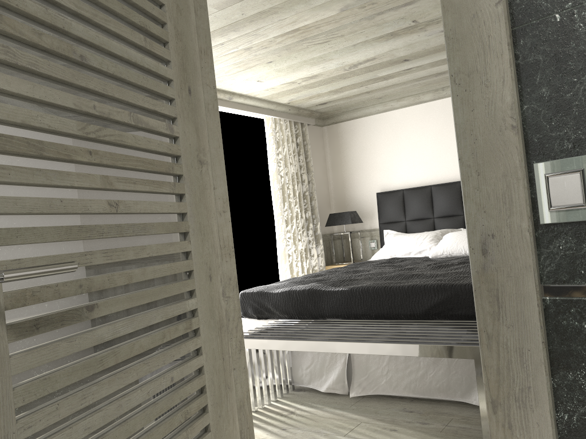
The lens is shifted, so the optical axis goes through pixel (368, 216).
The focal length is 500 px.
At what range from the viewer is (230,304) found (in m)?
1.96

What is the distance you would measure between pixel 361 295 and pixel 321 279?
830 millimetres

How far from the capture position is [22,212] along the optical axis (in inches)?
42.0

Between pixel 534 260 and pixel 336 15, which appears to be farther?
pixel 336 15

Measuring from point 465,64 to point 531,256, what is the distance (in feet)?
1.48

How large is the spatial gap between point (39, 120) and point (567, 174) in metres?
1.16

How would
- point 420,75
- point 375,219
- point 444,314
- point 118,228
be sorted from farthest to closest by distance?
point 375,219 > point 420,75 > point 444,314 > point 118,228

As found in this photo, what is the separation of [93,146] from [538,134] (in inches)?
44.2

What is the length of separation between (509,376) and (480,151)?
504 millimetres

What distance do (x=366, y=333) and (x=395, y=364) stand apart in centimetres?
49

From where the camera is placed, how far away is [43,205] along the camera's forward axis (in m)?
1.12

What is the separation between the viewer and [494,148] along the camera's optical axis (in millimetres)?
1092

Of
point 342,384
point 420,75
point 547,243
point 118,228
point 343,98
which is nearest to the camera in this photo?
point 547,243

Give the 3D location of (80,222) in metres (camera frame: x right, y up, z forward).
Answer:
(-0.72, -0.02, 1.25)

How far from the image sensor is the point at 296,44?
4.19 meters

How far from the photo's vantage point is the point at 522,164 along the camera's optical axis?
106cm

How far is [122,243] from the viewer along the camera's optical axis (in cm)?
140

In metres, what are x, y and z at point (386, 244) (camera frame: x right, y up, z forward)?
(0.23, -0.35, 6.15)

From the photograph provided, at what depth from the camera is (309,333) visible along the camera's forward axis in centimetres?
335

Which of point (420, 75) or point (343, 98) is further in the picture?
point (343, 98)

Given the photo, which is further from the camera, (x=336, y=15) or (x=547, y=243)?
(x=336, y=15)

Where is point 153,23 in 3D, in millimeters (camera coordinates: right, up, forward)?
(-703, 631, 1636)

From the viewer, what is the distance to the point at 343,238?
22.7ft
